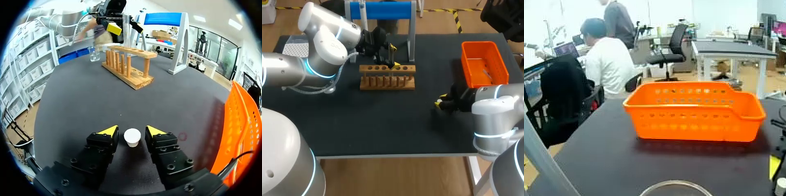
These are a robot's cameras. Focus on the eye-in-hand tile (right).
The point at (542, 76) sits 1.105 m from the camera.
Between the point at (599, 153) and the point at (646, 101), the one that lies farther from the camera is the point at (646, 101).
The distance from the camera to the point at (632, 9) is 4.997 m.
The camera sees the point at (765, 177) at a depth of 0.300 m.
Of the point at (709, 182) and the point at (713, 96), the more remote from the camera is the point at (713, 96).
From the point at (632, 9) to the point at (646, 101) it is 5.075 m.
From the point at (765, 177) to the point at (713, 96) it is 0.258 m.
